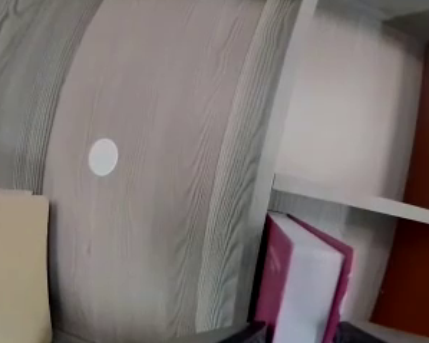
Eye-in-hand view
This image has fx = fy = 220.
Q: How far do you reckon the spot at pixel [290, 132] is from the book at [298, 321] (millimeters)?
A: Roughly 235 millimeters
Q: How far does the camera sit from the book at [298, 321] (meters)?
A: Roughly 0.08 meters
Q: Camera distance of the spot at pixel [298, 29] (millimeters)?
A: Roughly 142 millimeters
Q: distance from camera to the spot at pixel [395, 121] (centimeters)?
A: Roughly 24 centimeters
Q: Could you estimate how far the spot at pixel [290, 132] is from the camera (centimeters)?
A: Roughly 27 centimeters
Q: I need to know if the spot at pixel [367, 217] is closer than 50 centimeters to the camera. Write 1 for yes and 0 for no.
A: 1
